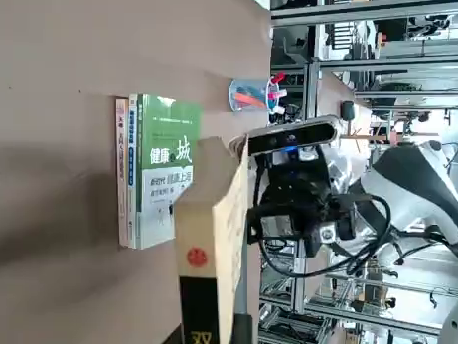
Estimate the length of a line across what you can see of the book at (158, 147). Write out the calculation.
Actual size ≈ 23.7 cm
Edges: (158, 96), (158, 243)
Apparent size = 243 - 96 = 147 px
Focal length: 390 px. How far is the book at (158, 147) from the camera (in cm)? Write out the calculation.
Distance = focal length · actual size / apparent size = 390 · 23.7 / 147 = 62.9 cm
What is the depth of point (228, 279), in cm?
11.6
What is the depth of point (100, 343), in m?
0.601
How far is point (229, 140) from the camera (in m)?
0.952
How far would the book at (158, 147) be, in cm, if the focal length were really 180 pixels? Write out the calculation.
Distance = focal length · actual size / apparent size = 180 · 23.7 / 147 = 29.0 cm
